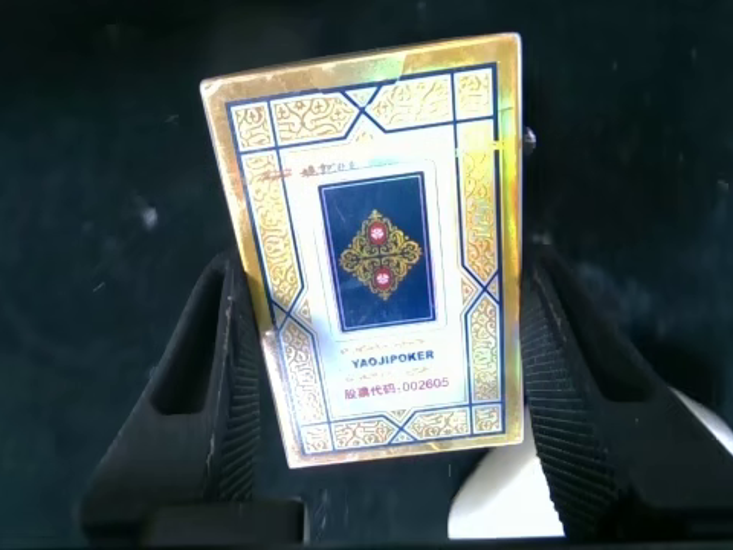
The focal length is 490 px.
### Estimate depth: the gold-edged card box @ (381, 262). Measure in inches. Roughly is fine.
4in

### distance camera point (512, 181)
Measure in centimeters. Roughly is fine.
11cm

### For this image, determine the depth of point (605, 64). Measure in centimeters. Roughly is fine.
13cm

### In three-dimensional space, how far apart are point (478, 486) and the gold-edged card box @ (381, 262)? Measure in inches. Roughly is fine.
4in

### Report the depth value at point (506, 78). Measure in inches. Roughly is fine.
4in

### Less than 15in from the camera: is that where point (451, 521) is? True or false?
true

